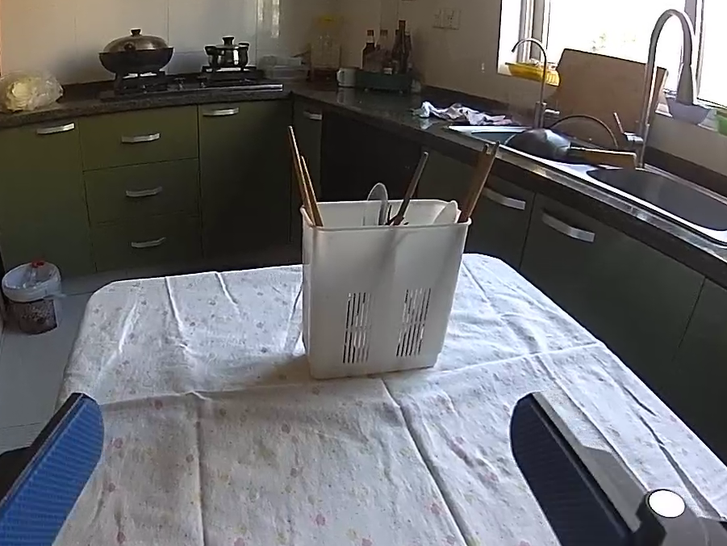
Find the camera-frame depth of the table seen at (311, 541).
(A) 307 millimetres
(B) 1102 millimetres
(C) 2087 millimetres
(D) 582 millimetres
(A) 307 millimetres
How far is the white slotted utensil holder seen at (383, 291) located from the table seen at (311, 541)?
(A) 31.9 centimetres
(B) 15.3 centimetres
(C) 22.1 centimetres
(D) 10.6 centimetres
(C) 22.1 centimetres
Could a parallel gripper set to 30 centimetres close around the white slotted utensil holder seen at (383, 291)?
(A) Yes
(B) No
(A) Yes
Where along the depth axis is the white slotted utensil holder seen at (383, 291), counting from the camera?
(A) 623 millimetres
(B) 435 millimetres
(B) 435 millimetres
